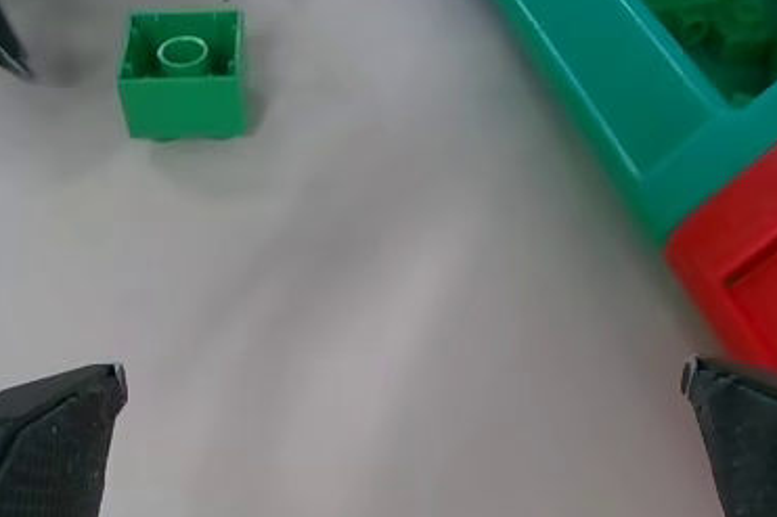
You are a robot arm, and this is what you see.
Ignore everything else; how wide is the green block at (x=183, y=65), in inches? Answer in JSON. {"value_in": 1.3}
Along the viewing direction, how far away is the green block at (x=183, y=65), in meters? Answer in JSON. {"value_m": 0.223}
